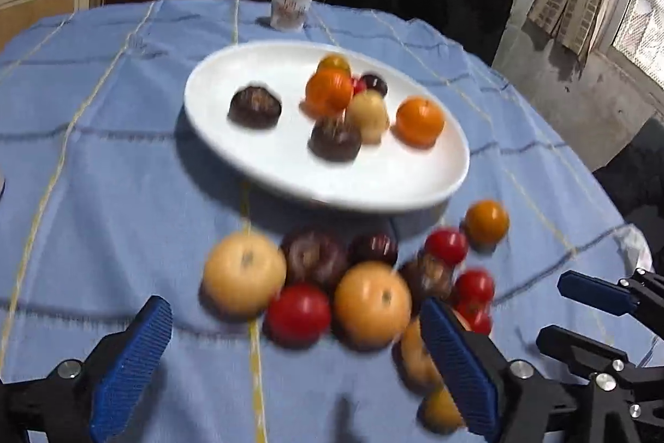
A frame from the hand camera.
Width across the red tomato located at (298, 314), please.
The span of the red tomato located at (298, 314) from edge to edge is 1.3 in.
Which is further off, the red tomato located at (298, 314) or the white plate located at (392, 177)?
Of the pair the red tomato located at (298, 314) and the white plate located at (392, 177), the one farther out is the white plate.
